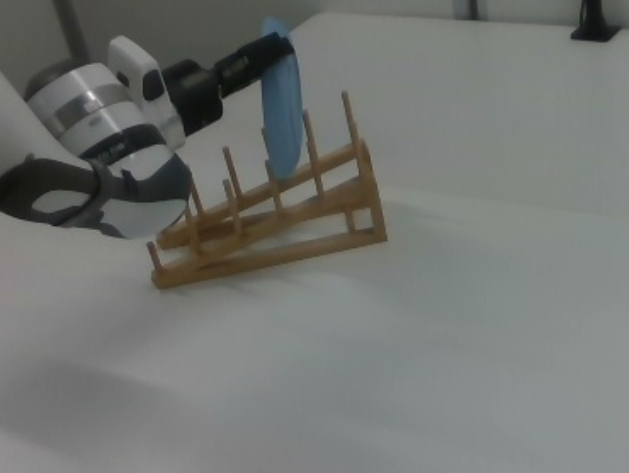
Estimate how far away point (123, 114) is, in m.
0.979
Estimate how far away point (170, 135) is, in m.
1.104
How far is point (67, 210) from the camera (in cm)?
87.6
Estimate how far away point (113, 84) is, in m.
0.993
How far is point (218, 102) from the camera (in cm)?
113.6
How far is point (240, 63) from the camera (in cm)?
113.0
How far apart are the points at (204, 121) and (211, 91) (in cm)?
3.6
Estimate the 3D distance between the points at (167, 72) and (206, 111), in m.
0.059
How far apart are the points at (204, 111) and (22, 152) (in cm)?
34.3
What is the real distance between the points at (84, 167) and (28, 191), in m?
0.062
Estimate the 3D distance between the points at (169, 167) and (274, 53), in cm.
26.4
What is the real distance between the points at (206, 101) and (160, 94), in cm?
5.9
